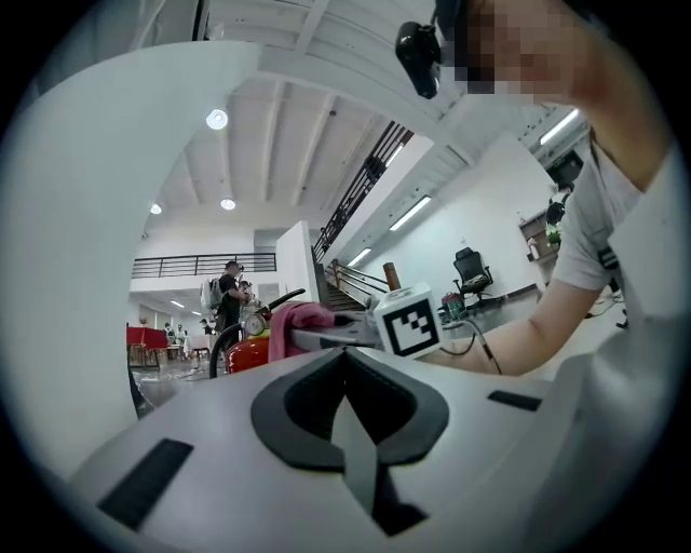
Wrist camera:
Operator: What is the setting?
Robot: It is a large, white-walled indoor space with a high ceiling, a staircase and an upper level with railings.
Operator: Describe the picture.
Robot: A fisheye view past dark gripper jaws shows a white cube with a black-and-white marker, a pink cloth, a red fire extinguisher, a person's arm at the right and people in the background of a large white room.
Operator: Tell me how far into the scene the spot at pixel (352, 133) sits, measured from the camera.
Robot: It's 4.36 meters away.
Operator: Can you estimate how far the spot at pixel (474, 306) is from the extinguisher seen at (247, 349)?
Robot: ~3.14 meters
Operator: How far does the camera sit from the extinguisher seen at (247, 349)?
Robot: The depth is 0.20 meters.
Operator: Camera distance of the spot at pixel (269, 143)?
Robot: Close to 3.95 meters.
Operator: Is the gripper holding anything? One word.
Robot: Unclear
